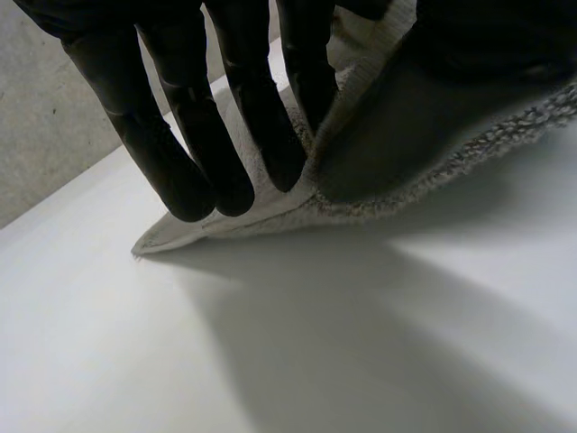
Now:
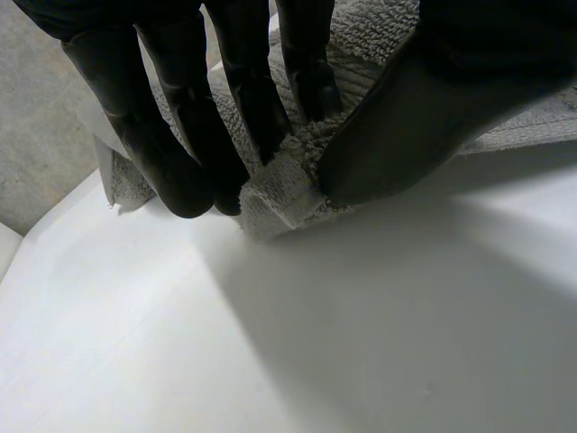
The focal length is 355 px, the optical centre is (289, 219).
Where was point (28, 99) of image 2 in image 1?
out of view
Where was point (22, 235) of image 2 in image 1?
out of view
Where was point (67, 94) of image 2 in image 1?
out of view
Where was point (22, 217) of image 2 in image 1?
out of view
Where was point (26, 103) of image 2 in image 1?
out of view
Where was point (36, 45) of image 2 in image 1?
out of view
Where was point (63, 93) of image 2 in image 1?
out of view
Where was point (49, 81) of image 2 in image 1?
out of view
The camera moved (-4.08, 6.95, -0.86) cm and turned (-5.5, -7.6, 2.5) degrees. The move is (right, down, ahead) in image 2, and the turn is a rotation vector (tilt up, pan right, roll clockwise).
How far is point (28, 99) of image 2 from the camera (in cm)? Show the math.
Match in image 1: out of view, so can't triangulate
Depth ~ 55.8 cm
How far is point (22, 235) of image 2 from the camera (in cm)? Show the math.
Match in image 1: out of view, so can't triangulate
Depth ~ 61.4 cm
